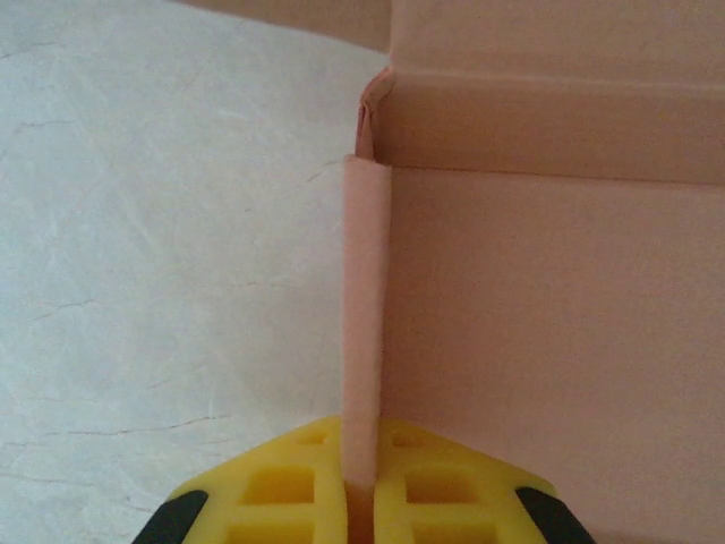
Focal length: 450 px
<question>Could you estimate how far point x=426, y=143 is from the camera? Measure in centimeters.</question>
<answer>9.0 centimeters</answer>
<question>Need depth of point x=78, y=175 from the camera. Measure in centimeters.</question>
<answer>10.1 centimeters</answer>
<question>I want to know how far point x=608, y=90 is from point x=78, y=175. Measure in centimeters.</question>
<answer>11.4 centimeters</answer>
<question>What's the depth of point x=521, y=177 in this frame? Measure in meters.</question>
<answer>0.091 meters</answer>
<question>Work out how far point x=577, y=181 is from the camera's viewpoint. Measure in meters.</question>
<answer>0.091 meters</answer>
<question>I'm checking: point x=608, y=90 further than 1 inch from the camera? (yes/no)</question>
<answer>yes</answer>
